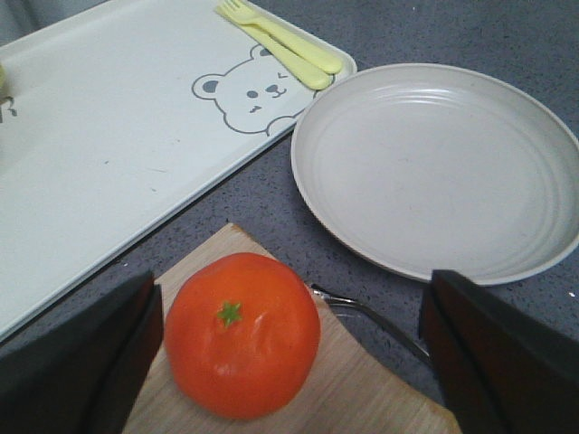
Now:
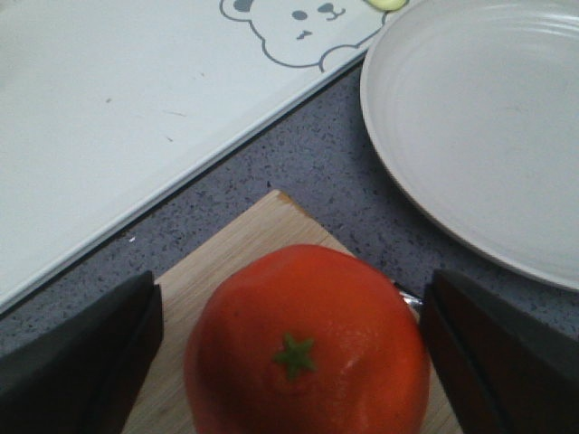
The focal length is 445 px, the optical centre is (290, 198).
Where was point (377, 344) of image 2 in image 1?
[279, 305]
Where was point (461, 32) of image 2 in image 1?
[369, 105]
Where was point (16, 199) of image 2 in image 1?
[38, 237]
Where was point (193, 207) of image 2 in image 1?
[170, 239]
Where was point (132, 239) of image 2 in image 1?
[125, 264]
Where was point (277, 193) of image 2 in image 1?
[231, 224]
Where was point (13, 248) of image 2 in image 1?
[36, 272]
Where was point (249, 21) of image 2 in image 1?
[214, 99]
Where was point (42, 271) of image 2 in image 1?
[61, 287]
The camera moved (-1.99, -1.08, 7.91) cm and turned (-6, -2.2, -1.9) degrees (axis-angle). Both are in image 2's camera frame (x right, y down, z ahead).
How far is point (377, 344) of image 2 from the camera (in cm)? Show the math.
In image 1: (279, 305)
Lens distortion: small
With the camera's turn undone = (279, 305) rotated by (6, 2.2, 1.9) degrees = (293, 257)
Disparity in y = 257 − 344 = -87 px
Pixels from centre = 257 − 198 = 59 px
Depth = (focal length × move down − pixels from centre × move ahead) ÷ disparity = (445 × (-1.08) − 59 × 7.91) ÷ (-87) = (-480.6 − 466.69) ÷ (-87) = -947.29 ÷ (-87) = 10.9 cm
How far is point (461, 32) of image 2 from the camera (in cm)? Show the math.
In image 1: (369, 105)
Lens distortion: small
With the camera's turn undone = (369, 105) rotated by (6, 2.2, 1.9) degrees = (393, 57)
Disparity in x = 393 − 461 = -68 px
Pixels from centre = 393 − 290 = 103 px
Depth = (focal length × move right − pixels from centre × move ahead) ÷ disparity = (445 × (-1.99) − 103 × 7.91) ÷ (-68) = (-885.55 − 814.73) ÷ (-68) = -1700.28 ÷ (-68) = 25.0 cm
